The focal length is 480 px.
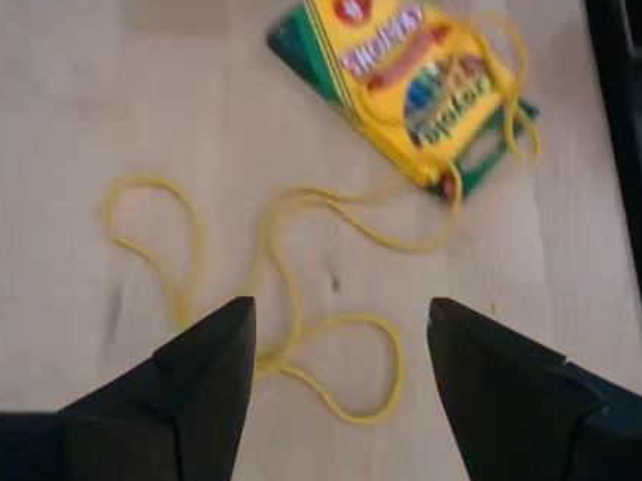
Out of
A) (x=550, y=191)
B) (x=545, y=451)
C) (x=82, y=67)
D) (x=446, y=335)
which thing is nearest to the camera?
(x=545, y=451)

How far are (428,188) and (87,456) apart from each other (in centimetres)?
19.6

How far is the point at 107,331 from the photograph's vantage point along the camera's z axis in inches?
7.10

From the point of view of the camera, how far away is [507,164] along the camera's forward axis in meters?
0.231

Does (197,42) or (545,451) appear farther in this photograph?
(197,42)

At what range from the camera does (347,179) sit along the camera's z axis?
0.699 ft

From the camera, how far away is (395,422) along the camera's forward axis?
0.637 ft

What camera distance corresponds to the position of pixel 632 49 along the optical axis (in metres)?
0.239

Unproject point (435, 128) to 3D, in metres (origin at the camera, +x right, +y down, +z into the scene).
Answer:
(0.050, -0.049, 0.214)

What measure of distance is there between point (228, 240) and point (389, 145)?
0.081 meters

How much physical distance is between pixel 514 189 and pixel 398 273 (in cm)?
7.1

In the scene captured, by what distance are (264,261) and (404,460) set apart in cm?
9.6

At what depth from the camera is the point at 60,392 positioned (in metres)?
0.173

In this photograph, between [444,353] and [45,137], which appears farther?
[45,137]

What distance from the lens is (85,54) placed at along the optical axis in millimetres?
203

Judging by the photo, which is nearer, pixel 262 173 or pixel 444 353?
pixel 444 353

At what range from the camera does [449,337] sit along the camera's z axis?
95mm

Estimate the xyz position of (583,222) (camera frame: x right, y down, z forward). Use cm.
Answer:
(12.3, -0.8, 23.2)

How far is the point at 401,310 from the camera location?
0.672 feet

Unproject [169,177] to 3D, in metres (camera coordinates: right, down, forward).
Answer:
(-0.064, -0.026, 0.198)

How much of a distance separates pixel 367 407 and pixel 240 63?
0.518 feet

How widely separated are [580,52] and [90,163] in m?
0.246

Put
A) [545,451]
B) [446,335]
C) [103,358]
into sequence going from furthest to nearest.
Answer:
[103,358] → [446,335] → [545,451]
